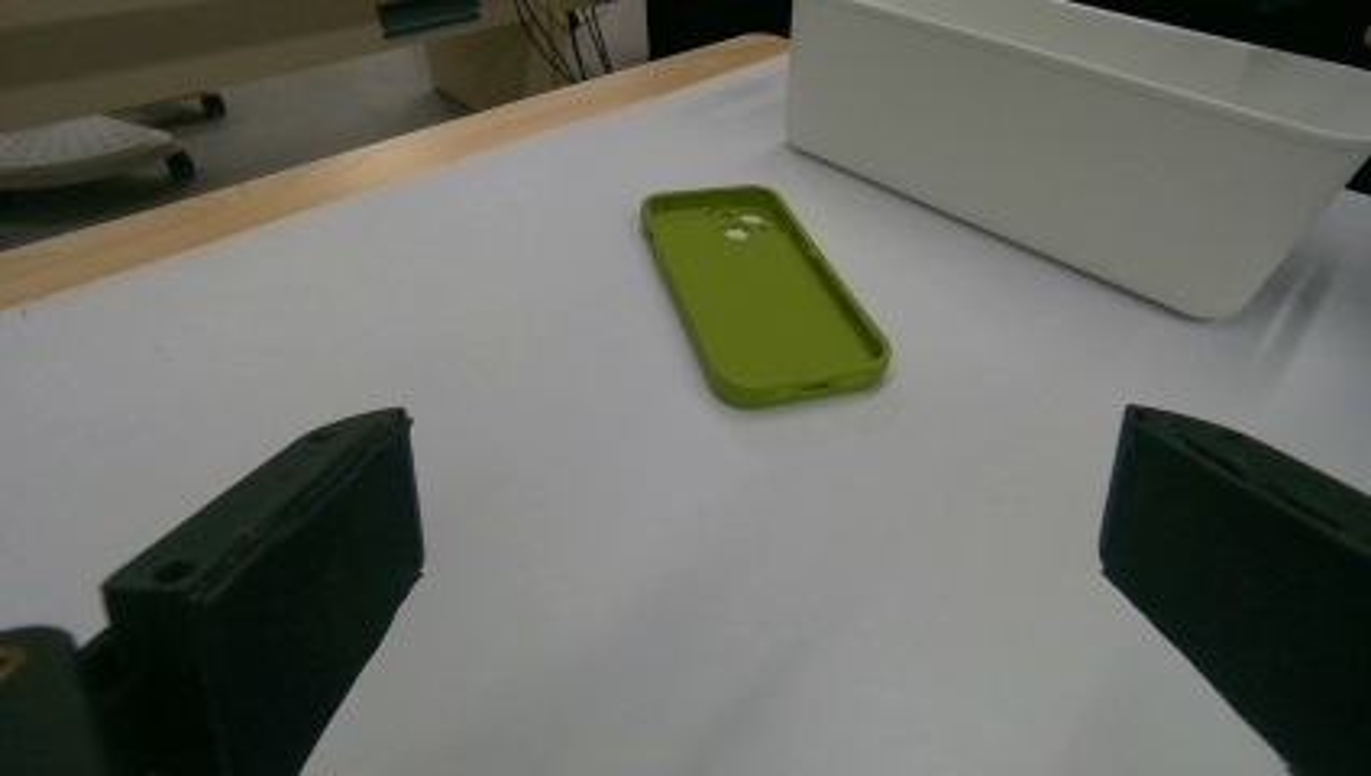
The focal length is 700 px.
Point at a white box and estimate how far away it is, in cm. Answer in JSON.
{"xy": [1149, 147], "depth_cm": 30.1}
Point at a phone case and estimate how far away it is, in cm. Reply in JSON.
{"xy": [787, 341], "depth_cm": 30.3}
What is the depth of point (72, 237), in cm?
37.7
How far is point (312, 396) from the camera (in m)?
0.271
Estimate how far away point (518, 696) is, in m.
0.191
